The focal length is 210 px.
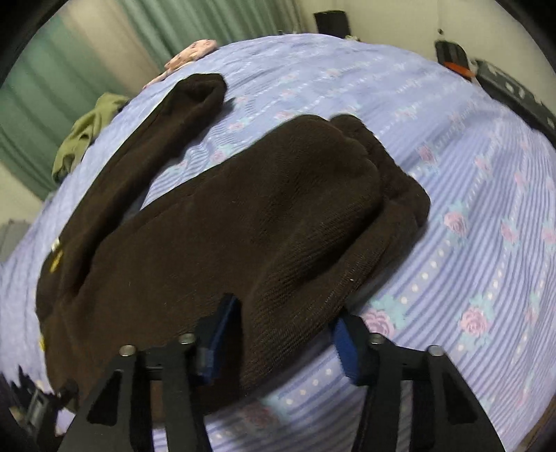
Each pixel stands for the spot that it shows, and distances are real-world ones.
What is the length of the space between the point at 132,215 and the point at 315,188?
0.221 metres

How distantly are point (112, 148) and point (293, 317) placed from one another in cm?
56.2

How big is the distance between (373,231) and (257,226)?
6.4 cm

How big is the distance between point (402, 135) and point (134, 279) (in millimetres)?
273

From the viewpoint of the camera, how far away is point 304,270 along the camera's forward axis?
101mm

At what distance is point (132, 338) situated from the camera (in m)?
0.122

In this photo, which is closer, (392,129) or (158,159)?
(392,129)

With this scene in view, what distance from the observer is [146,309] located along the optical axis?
129 millimetres

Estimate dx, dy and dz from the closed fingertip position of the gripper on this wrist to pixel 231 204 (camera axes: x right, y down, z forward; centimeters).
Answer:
(-3.2, -5.8, 0.0)

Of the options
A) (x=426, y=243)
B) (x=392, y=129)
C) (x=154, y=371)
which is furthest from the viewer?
(x=392, y=129)

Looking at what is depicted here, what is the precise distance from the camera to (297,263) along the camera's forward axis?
10.1cm

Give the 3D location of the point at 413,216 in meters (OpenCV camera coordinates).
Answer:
(0.080, -0.014, 0.111)

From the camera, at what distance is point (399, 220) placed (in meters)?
0.108

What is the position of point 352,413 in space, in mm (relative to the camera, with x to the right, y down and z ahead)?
(40, 96, 85)

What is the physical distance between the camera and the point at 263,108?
0.243 metres

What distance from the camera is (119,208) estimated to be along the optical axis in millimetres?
199

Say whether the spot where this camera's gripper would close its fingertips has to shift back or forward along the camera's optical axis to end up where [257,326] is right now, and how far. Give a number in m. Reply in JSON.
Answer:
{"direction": "back", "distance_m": 0.036}

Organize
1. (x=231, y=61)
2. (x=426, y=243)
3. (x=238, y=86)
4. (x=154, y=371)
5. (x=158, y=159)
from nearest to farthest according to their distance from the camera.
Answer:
(x=154, y=371)
(x=426, y=243)
(x=158, y=159)
(x=238, y=86)
(x=231, y=61)

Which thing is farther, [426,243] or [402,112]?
[402,112]

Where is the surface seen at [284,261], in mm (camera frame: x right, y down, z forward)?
(2, 10, 102)

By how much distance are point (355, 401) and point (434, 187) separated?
0.519 ft

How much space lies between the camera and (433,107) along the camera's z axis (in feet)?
0.578

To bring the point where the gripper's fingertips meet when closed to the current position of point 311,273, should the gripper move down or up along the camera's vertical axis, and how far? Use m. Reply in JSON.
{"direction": "up", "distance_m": 0.020}

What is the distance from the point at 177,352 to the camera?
6.7cm

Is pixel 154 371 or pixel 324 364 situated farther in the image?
pixel 324 364

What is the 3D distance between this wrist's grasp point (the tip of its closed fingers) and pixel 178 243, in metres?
0.084

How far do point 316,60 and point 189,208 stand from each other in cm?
39.3
